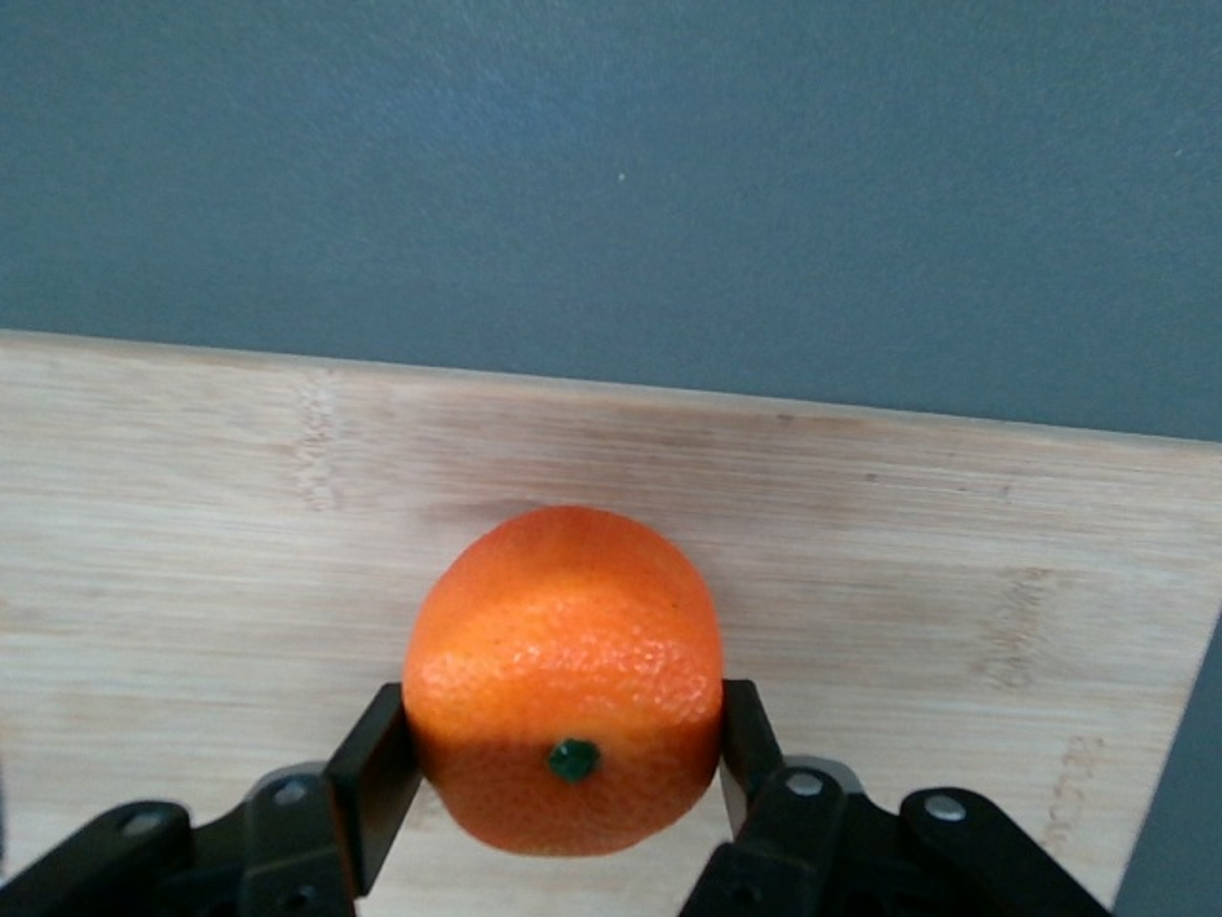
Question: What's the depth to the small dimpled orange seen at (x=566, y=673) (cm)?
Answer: It's 12.9 centimeters away.

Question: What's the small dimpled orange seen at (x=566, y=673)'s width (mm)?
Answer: I'd estimate 60 millimeters.

